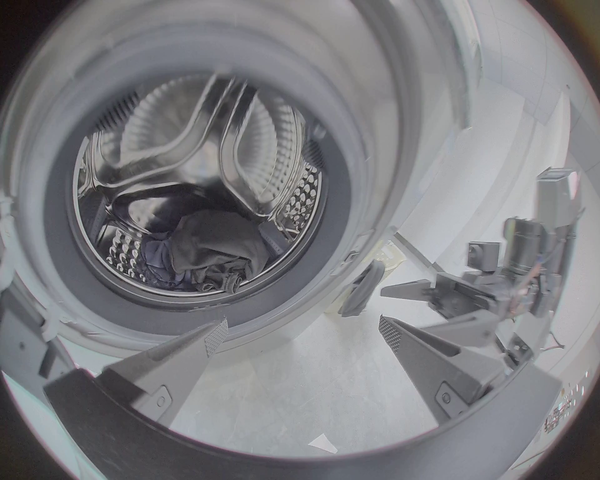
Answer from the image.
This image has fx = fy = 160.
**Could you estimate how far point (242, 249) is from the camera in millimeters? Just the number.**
269

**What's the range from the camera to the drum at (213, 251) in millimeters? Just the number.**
279

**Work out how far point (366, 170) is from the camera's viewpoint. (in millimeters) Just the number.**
125

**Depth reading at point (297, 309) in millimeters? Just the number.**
301

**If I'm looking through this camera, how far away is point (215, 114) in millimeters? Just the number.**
234

